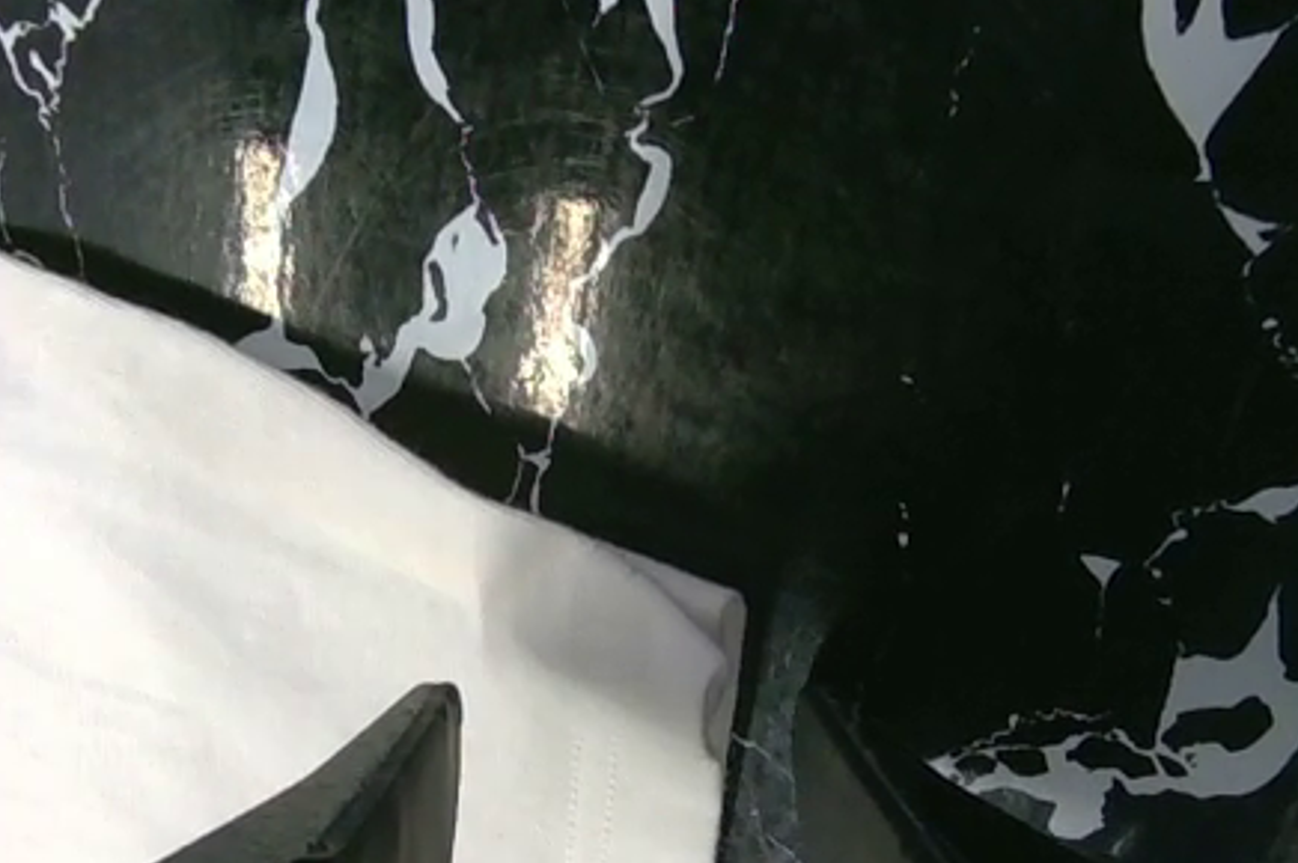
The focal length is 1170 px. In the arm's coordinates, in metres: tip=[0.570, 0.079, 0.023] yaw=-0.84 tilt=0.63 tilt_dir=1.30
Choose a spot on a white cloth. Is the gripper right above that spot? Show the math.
White cloth: pixel (40, 581)
Spot straight below the gripper: (647, 672)
Offset right in the image: about -0.114 m
Offset up in the image: about -0.004 m
Image right, in the arm's axes = (cos(yaw), sin(yaw)) = (cos(-0.84), sin(-0.84)) = (0.667, -0.745)
Image up, in the arm's axes = (-sin(yaw), cos(yaw)) = (0.745, 0.667)
Move = offset right * image right + offset up * image up = -0.114 * (0.667, -0.745) + (-0.004) * (0.745, 0.667) = (-0.079, 0.082) m
Goal = tip + move = (0.570, 0.079) + (-0.079, 0.082) = (0.491, 0.161) m
Distance to move = sqrt((-0.079)^2 + 0.082^2) = 0.114 m
Lined up (within 0.02 m)? 0.114 >= 0.02, so no
